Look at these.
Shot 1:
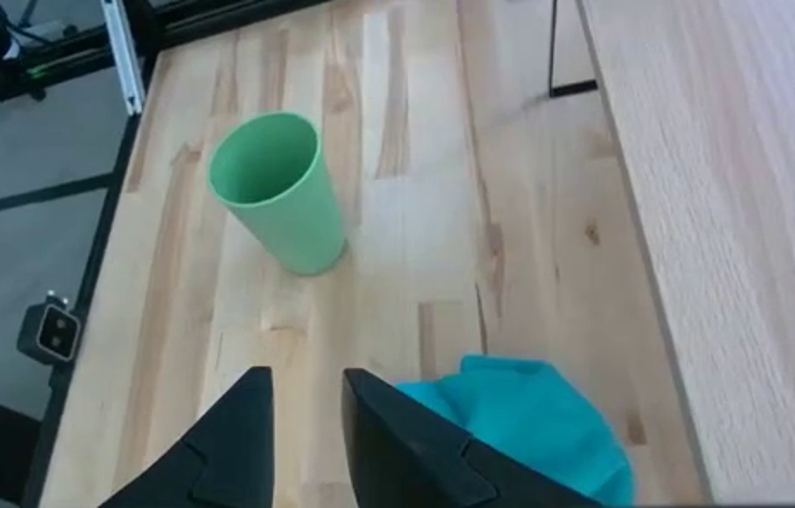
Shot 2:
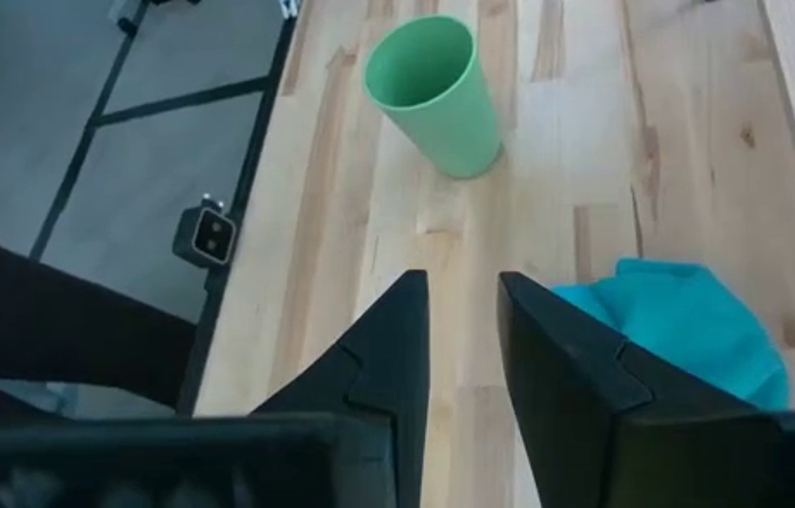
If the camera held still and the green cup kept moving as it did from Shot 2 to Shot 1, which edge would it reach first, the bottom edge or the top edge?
the bottom edge
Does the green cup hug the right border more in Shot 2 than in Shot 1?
yes
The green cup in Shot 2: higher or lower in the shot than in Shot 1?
higher
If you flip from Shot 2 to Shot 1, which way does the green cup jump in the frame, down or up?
down
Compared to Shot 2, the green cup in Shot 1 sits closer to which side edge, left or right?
left
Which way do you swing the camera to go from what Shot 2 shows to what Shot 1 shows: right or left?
right
